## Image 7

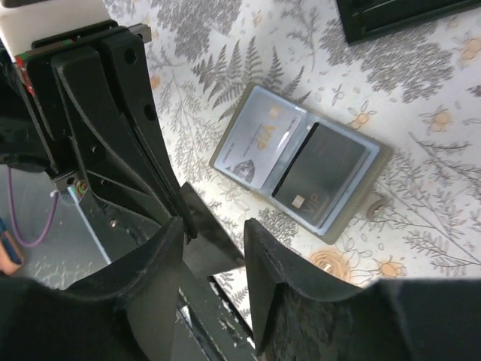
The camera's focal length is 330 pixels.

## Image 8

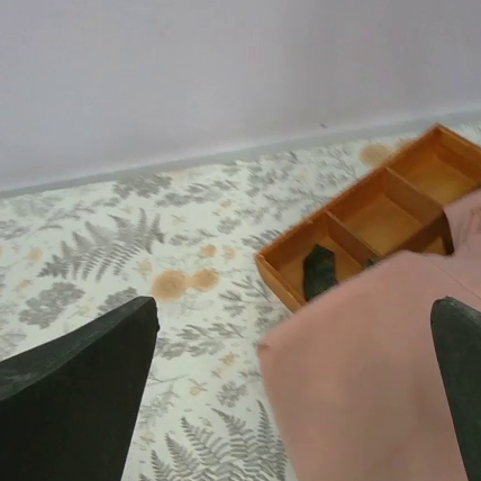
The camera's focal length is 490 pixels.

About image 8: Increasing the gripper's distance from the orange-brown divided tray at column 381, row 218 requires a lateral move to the left.
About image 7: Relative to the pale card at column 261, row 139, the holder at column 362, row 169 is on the right in the image.
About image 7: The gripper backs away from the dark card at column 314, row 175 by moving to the left.
